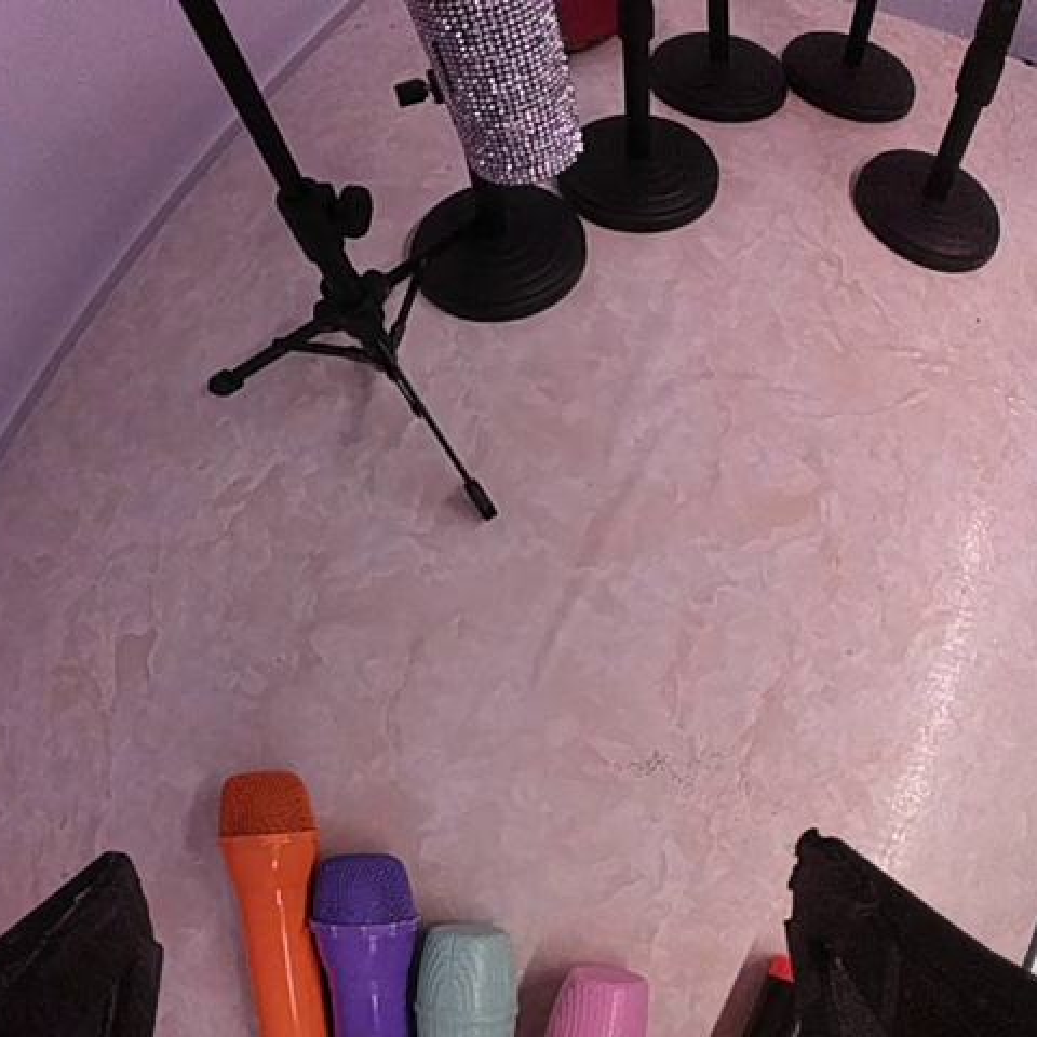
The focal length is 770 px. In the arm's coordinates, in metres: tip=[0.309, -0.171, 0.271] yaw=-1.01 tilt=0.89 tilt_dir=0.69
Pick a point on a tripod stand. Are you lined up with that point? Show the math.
Tripod stand: pixel (320, 214)
Spot straight below the gripper: (564, 856)
Gap right in the image ≈ -0.071 m
Gap up in the image ≈ 0.239 m
Image right, in the arm's axes = (cos(yaw), sin(yaw)) = (cos(-1.01), sin(-1.01)) = (0.532, -0.847)
Image up, in the arm's axes = (-sin(yaw), cos(yaw)) = (0.847, 0.532)
Move = gap right × image right + gap up × image up = -0.071 × (0.532, -0.847) + 0.239 × (0.847, 0.532) = (0.165, 0.187) m
Target = tip + move = (0.309, -0.171) + (0.165, 0.187) = (0.474, 0.016) m
Length of the move = √(0.165² + 0.187²) = 0.249 m
Lined up (within 0.02 m)? 0.249 ≥ 0.02, so no
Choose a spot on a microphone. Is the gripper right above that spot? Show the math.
Microphone: pixel (364, 923)
Spot straight below the gripper: (564, 856)
Gap right in the image ≈ -0.083 m
Gap up in the image ≈ -0.027 m
Image right, in the arm's axes = (cos(yaw), sin(yaw)) = (cos(-1.01), sin(-1.01)) = (0.532, -0.847)
Image up, in the arm's axes = (-sin(yaw), cos(yaw)) = (0.847, 0.532)
Move = gap right × image right + gap up × image up = -0.083 × (0.532, -0.847) + (-0.027) × (0.847, 0.532) = (-0.067, 0.056) m
Target = tip + move = (0.309, -0.171) + (-0.067, 0.056) = (0.242, -0.115) m
Length of the move = √((-0.067)² + 0.056²) = 0.087 m
Lined up (within 0.02 m)? 0.087 ≥ 0.02, so no
